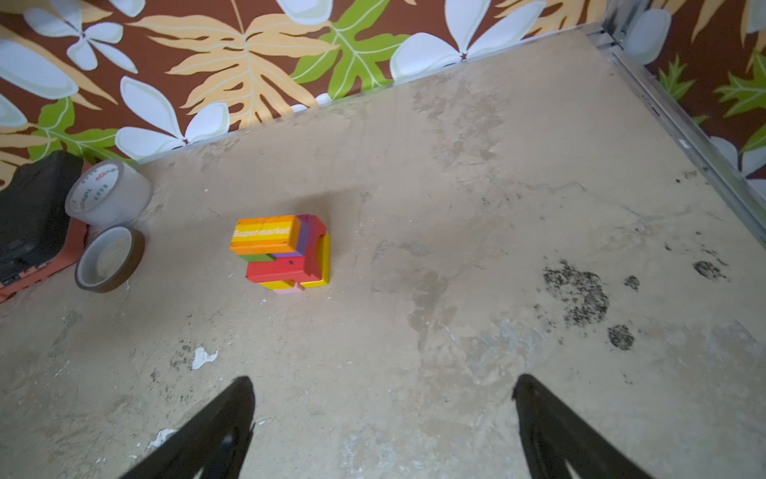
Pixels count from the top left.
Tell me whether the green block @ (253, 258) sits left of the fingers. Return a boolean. true
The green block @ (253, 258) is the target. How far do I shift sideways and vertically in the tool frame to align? 4.7 in left / 1.7 in down
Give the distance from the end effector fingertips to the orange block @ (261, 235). 7.2 in
